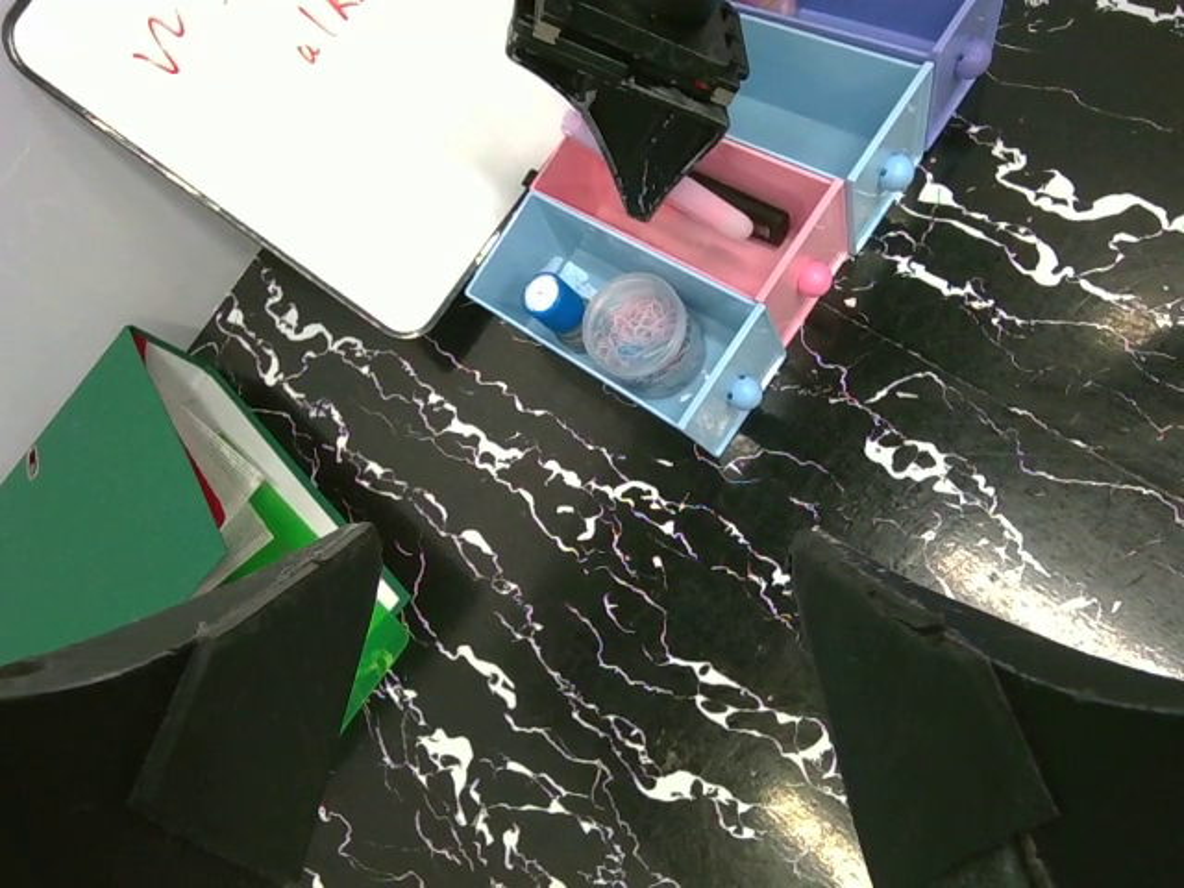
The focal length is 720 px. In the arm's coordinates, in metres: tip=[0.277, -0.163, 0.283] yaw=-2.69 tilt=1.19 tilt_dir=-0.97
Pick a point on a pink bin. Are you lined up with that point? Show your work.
Pink bin: pixel (787, 276)
Spot straight below the gripper: (767, 623)
Error right in the picture ~ 0.029 m
Error up in the picture ~ 0.168 m
Picture right, in the arm's axes = (cos(yaw), sin(yaw)) = (cos(-2.69), sin(-2.69)) = (-0.900, -0.436)
Picture up, in the arm's axes = (-sin(yaw), cos(yaw)) = (0.436, -0.900)
Move = error right * picture right + error up * picture up = 0.029 * (-0.900, -0.436) + 0.168 * (0.436, -0.900) = (0.047, -0.164) m
Target = tip + move = (0.277, -0.163) + (0.047, -0.164) = (0.324, -0.327) m
Length of the move = sqrt(0.047**2 + (-0.164)**2) = 0.171 m
Lined up (within 0.02 m)? 0.171 >= 0.02, so no
